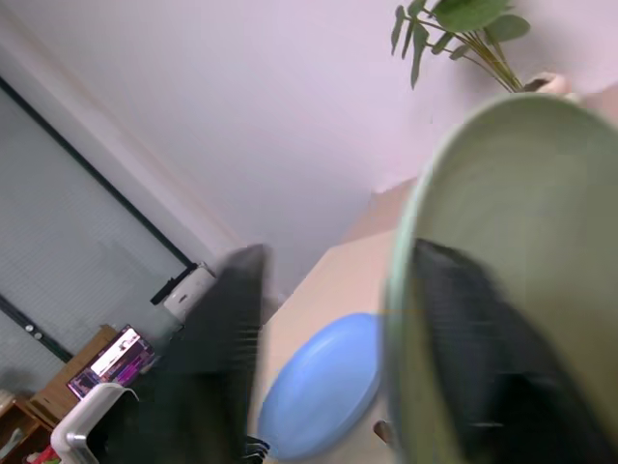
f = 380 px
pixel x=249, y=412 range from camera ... 3.0 in
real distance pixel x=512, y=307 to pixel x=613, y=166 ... 4.9 in
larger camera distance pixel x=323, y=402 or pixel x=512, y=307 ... pixel x=323, y=402
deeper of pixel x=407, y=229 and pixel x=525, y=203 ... pixel x=525, y=203
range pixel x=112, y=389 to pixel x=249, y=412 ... 8.0 in
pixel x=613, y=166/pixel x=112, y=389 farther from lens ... pixel x=112, y=389
